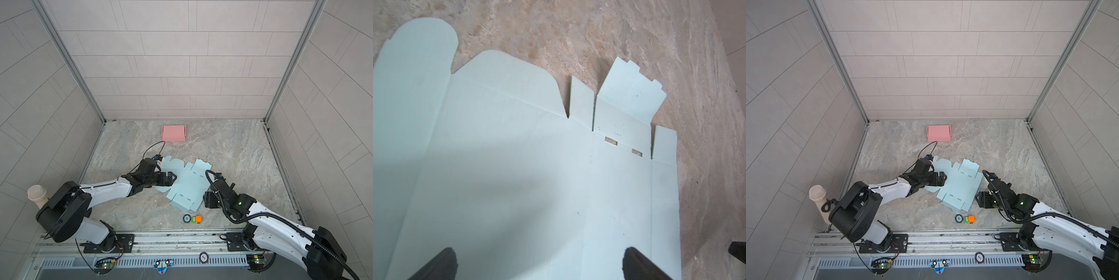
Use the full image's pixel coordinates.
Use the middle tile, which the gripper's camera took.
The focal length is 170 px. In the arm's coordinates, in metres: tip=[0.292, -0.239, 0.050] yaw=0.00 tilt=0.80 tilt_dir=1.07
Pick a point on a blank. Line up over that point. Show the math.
Blank: at (514, 165)
Where the gripper would land: (510, 239)
Offset right in the image ≈ 0.001 m
Offset up in the image ≈ 0.053 m
Image right, in the arm's axes = (cos(yaw), sin(yaw)) = (cos(0.00), sin(0.00)) = (1.000, 0.000)
Image up, in the arm's axes = (-sin(yaw), cos(yaw)) = (0.000, 1.000)
Move = offset right × image right + offset up × image up = 0.001 × (1.000, 0.000) + 0.053 × (0.000, 1.000) = (0.001, 0.053) m
New position = tip + move = (0.292, -0.239) + (0.001, 0.053) = (0.293, -0.186) m
Length of the move = √(0.001² + 0.053²) = 0.053 m
Lined up to begin with (within 0.02 m)? 0.053 ≥ 0.02, so no
